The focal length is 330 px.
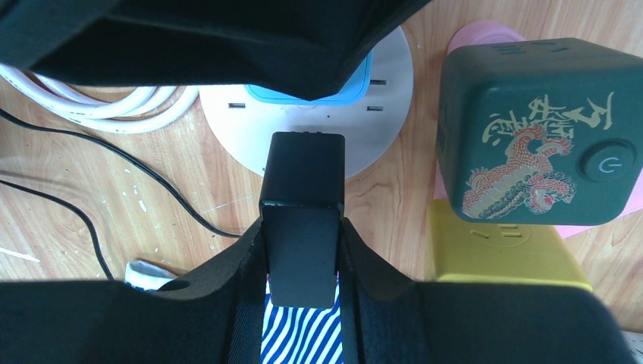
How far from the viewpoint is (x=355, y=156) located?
16.9 cm

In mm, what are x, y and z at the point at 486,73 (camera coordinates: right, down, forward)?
(53, -34, 102)

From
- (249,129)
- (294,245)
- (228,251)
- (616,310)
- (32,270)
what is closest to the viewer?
(228,251)

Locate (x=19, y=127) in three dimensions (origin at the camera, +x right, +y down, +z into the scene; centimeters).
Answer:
(-17.1, -3.0, 18.5)

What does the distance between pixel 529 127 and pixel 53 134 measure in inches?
9.33

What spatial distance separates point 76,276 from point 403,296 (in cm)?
28.9

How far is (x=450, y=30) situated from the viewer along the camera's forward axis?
16.7 centimetres

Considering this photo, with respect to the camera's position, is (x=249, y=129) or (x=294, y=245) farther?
(x=249, y=129)

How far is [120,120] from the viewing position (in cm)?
18.3

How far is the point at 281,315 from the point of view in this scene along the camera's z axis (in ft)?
0.850

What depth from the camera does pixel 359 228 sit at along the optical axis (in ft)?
0.758

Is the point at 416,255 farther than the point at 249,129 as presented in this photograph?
Yes

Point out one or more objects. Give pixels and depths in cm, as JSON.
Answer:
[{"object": "round socket", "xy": [236, 130], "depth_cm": 16.0}, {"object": "black plug", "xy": [302, 178], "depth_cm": 11.7}]

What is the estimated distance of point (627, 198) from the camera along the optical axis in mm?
108

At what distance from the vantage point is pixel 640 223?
23.8 centimetres

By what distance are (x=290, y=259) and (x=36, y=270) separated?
230 millimetres

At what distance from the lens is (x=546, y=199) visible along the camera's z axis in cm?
11.2

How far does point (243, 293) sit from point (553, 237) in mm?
145
